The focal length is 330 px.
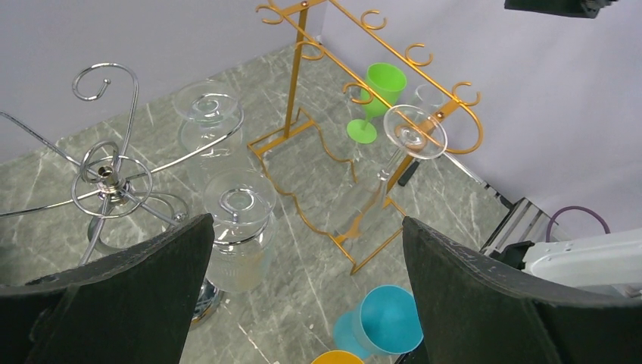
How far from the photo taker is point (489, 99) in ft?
2.347

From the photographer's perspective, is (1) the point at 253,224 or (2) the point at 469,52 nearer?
(1) the point at 253,224

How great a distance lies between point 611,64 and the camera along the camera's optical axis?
53.9 centimetres

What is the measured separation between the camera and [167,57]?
2.190ft

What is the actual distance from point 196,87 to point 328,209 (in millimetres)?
402

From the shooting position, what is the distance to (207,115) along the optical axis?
29.2 centimetres

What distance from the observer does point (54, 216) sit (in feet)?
1.781

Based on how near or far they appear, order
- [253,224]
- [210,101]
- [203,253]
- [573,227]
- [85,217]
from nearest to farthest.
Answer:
[203,253] → [253,224] → [210,101] → [85,217] → [573,227]

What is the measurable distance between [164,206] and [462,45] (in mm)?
686

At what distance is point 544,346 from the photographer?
0.186ft

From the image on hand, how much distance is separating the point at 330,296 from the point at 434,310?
1.593ft

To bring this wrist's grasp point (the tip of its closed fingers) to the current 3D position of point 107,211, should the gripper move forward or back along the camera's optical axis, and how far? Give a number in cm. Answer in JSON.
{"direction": "forward", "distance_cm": 10.3}

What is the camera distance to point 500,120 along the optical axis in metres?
0.722

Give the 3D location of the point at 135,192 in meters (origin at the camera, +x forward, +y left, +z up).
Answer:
(0.275, 0.156, -0.007)

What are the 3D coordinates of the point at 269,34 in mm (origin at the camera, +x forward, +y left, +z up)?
(825, 129, 379)

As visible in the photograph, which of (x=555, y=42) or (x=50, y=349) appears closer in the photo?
(x=50, y=349)

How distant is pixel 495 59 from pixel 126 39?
712 millimetres

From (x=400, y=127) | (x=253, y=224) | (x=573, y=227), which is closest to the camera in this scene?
(x=253, y=224)

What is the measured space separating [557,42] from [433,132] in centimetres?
42.5

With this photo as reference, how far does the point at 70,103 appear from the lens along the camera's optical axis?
0.588 metres

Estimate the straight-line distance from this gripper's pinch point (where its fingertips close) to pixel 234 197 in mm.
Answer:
122

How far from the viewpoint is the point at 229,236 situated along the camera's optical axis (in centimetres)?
23.6

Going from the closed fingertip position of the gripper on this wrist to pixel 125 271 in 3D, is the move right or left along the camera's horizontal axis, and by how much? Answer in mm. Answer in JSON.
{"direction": "left", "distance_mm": 44}

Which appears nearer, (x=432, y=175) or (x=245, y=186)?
(x=245, y=186)

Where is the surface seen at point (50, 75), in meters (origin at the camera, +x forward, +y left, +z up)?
(0.536, 0.448, 0.180)

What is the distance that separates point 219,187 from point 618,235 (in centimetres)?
48.4

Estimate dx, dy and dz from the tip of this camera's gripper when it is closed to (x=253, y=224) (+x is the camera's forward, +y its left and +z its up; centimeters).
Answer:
(9.3, 4.4, -1.2)
